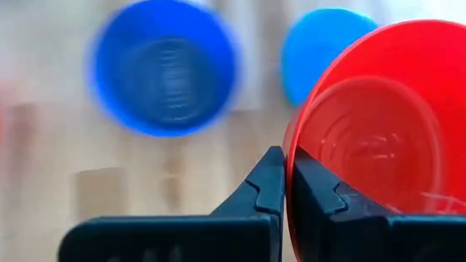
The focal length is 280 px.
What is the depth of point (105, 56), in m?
0.233
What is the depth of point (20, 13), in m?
0.244
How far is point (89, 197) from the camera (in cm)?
23.5
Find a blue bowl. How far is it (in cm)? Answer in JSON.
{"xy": [164, 68], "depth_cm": 26.3}
